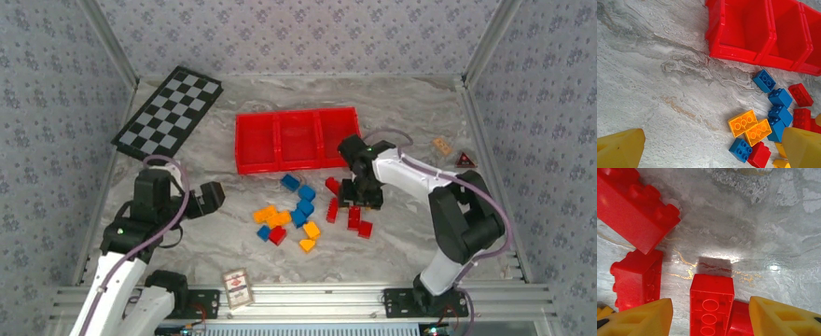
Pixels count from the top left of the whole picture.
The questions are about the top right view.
Q: What's the blue brick at pixel 740,149's width?
A: 38 mm
